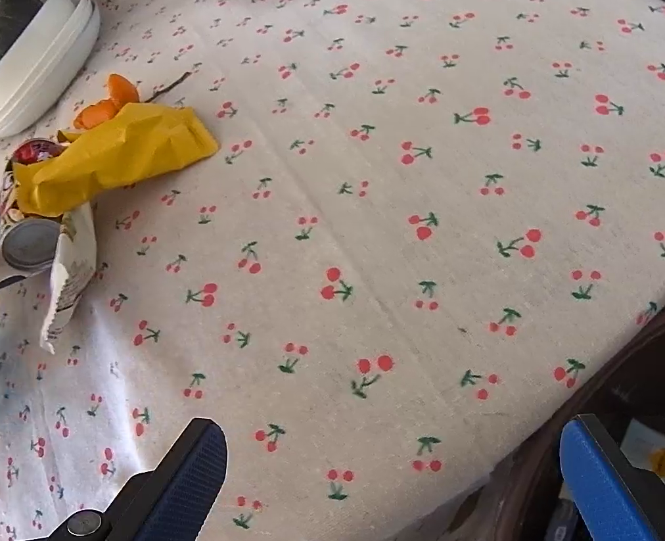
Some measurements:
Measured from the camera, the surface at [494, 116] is 18.5 cm away.
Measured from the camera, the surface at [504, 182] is 17.2 cm away.
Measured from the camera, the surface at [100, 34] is 39.4 cm away.
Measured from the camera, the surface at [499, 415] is 14.2 cm away.
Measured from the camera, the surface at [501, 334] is 15.2 cm away.
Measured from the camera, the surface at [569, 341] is 14.3 cm away.
